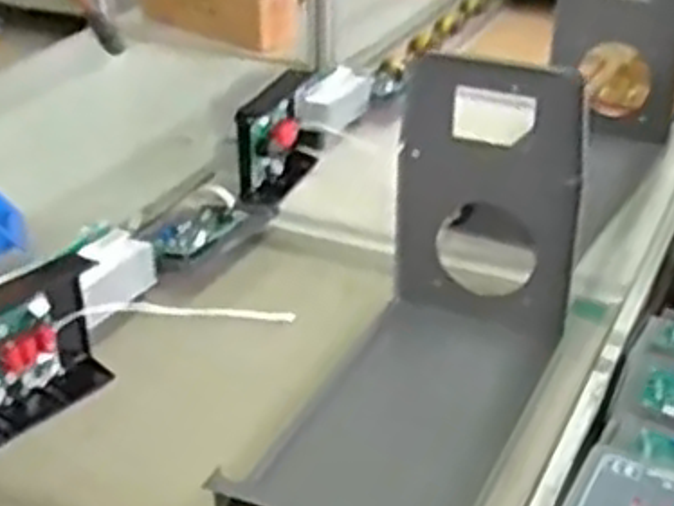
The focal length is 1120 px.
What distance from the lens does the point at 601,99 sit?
77.47 inches

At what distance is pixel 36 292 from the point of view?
3.413 feet

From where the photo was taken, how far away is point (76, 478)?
39.49 inches

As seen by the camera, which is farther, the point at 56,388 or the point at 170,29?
the point at 170,29

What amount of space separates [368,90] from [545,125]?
60.1 centimetres

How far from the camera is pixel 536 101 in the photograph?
1.107 metres

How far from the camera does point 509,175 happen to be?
3.761 ft

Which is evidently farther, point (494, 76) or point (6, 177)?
point (6, 177)

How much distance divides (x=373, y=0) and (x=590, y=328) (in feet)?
3.995

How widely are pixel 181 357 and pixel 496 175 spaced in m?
0.373

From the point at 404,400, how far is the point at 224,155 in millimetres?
540

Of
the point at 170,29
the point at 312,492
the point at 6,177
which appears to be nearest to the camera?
the point at 312,492

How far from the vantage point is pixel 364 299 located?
4.125 feet

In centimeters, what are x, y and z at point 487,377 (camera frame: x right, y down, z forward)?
(15.3, 12.7, 112.8)

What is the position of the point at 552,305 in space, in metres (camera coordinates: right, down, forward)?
(0.227, 0.055, 1.170)

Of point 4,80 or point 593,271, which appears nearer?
point 593,271

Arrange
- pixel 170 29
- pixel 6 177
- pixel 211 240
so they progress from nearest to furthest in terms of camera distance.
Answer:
1. pixel 211 240
2. pixel 6 177
3. pixel 170 29

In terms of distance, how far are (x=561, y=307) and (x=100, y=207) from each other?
0.662m

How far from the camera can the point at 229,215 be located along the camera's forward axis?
1.377m

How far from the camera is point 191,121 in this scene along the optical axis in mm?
1688

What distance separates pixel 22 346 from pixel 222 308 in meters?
0.249

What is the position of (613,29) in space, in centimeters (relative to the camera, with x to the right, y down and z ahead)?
(40.0, -32.3, 161.7)

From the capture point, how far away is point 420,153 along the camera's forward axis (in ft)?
3.847
